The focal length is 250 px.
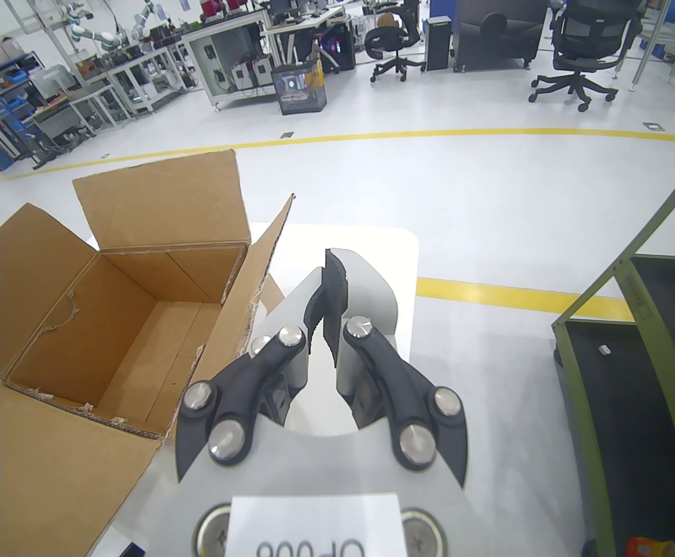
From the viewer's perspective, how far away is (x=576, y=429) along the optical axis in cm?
71.9

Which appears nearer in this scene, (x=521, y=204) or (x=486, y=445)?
(x=486, y=445)

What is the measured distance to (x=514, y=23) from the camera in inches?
88.90

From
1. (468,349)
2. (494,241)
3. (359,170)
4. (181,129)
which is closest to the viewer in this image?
(468,349)

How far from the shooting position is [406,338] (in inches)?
15.38

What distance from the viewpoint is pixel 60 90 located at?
3.038 m

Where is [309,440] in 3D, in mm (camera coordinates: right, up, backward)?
(-5, -43, -61)

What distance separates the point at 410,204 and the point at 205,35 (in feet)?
9.948

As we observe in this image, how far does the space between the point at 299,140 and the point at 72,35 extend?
12.064 feet

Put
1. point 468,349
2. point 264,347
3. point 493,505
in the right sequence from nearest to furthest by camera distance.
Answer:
point 264,347, point 493,505, point 468,349

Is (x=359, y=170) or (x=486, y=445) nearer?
(x=486, y=445)

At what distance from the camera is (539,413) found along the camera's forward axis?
0.771 m

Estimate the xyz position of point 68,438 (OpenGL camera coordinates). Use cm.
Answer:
(-24.9, -16.4, -21.7)

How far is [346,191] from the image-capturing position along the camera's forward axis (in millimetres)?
1728

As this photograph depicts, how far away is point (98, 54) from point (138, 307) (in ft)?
16.208

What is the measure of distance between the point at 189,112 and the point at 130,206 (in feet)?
13.586

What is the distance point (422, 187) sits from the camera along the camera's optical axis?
1612 mm

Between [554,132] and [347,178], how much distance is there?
1.598 m

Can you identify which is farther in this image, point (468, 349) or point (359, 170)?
point (359, 170)

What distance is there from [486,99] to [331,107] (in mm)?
1541

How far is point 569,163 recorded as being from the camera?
1512mm

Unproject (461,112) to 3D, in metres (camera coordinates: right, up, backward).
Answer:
(1.175, 1.369, -2.161)

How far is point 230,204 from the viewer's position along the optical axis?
0.339m
